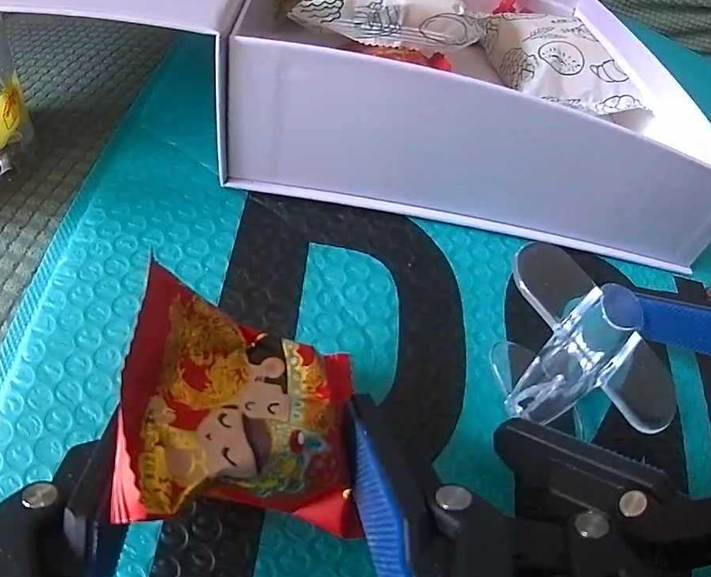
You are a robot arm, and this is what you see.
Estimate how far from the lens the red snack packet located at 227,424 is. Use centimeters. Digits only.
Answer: 9.3
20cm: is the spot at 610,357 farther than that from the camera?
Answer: No
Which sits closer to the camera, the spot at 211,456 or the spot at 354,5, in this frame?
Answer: spot at 211,456
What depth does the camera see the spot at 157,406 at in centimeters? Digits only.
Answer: 8.7
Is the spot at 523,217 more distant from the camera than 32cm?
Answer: No
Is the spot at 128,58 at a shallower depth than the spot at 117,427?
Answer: No
